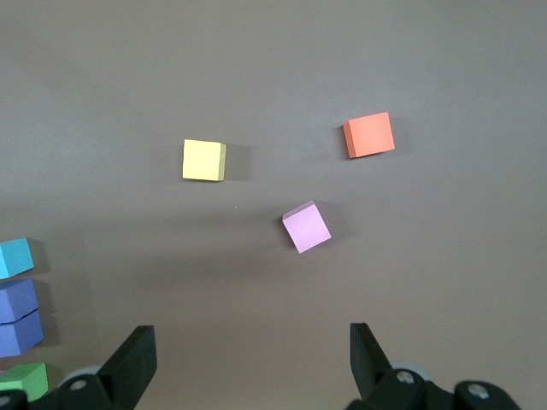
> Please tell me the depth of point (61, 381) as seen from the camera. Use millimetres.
Maybe 658 mm.
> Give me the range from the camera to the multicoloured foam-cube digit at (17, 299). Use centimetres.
Around 59.3 cm.
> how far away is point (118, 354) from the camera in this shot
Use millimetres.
About 118 mm from the camera.
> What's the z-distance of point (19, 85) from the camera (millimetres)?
It's 590 mm away.
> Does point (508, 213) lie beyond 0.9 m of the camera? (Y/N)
N
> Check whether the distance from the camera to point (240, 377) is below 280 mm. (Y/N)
N
